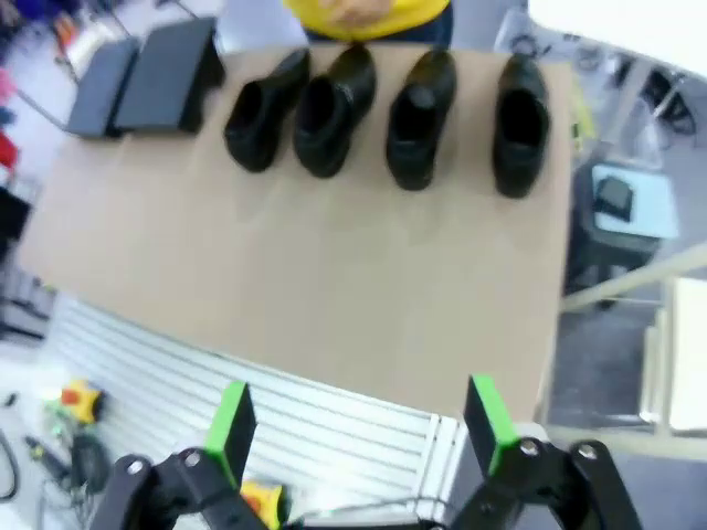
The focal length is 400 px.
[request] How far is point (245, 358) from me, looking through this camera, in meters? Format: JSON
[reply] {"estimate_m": 0.563}
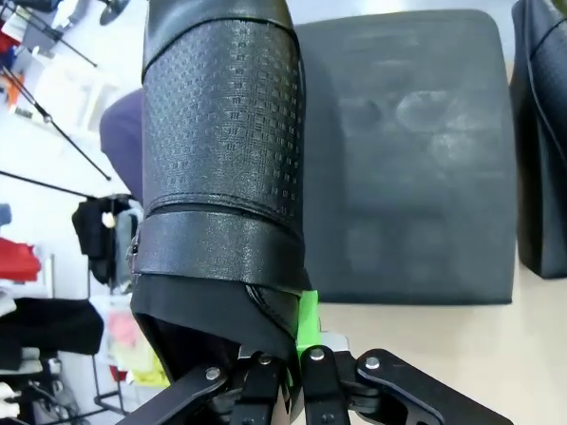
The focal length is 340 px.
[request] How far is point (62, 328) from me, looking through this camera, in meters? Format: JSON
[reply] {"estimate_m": 1.103}
